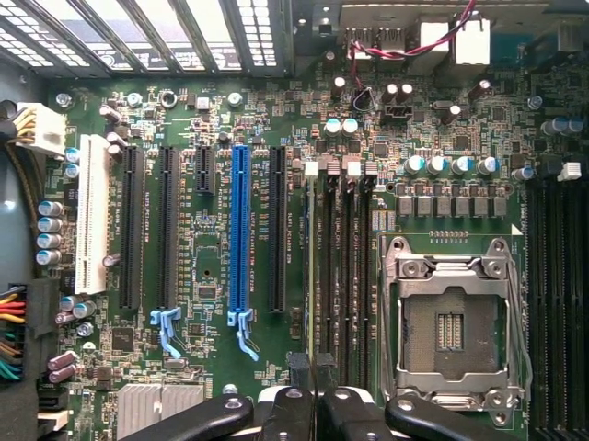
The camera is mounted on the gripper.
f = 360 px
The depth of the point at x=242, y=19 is 0.155 metres.
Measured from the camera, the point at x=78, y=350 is 0.205 metres away.
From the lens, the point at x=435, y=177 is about 0.206 metres away.
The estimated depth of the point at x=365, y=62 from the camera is 0.200 metres.
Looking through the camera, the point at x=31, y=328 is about 0.184 metres away.
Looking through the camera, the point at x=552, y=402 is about 0.197 metres away.
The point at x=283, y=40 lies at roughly 0.173 metres from the camera.
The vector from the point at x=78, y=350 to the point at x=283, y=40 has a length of 0.202 metres.
